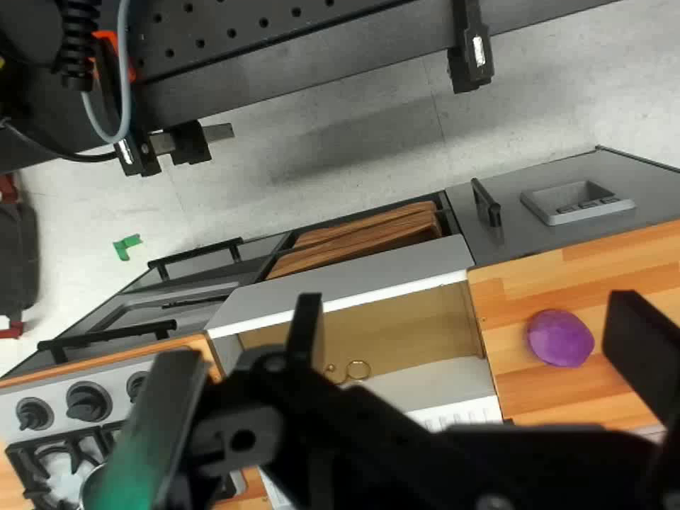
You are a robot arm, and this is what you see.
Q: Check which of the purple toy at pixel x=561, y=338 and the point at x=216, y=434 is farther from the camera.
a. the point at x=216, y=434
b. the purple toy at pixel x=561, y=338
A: b. the purple toy at pixel x=561, y=338
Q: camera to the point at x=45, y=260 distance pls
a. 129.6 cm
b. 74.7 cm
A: a. 129.6 cm
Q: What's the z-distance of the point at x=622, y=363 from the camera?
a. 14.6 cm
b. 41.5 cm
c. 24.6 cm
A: a. 14.6 cm
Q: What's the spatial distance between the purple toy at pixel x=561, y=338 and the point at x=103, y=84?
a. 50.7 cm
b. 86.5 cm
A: a. 50.7 cm
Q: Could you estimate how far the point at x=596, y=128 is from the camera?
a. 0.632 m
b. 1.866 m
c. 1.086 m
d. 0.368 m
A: c. 1.086 m
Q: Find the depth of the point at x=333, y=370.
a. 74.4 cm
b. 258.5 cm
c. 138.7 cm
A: a. 74.4 cm
